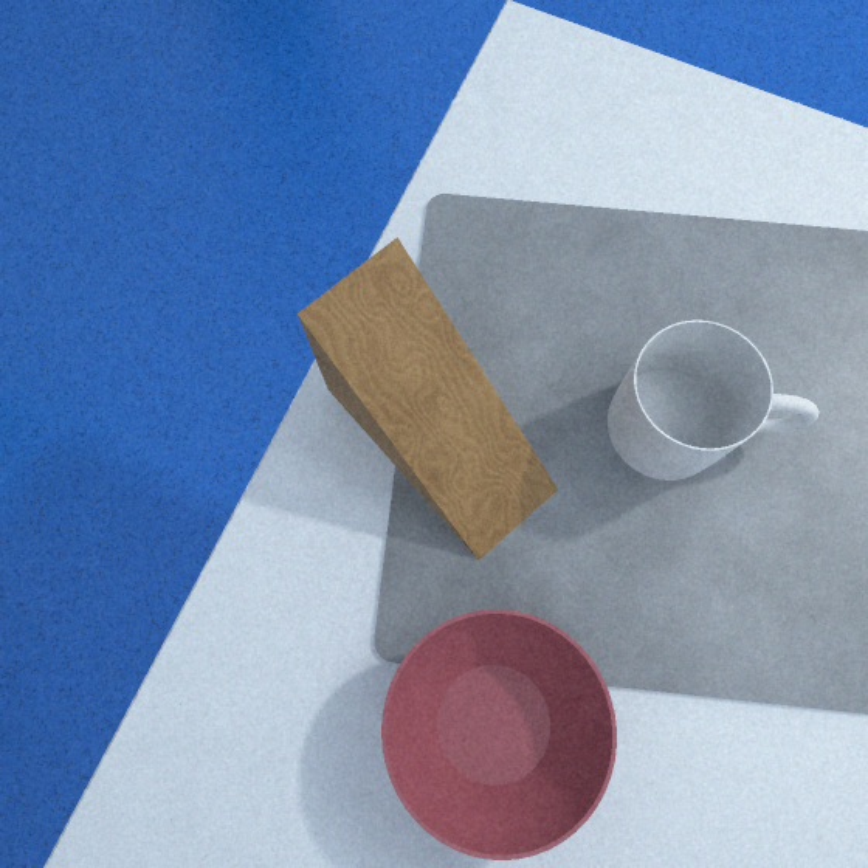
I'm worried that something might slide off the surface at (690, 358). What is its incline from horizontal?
about 89°
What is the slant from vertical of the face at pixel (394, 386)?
about 52°
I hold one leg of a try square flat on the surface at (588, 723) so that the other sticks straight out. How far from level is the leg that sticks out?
about 35°
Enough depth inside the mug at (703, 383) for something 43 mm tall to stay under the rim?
yes
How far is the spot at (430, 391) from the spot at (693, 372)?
about 198 mm
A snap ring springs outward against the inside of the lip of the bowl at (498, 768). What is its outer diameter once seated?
about 130 mm
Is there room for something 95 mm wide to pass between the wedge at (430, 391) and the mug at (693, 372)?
no
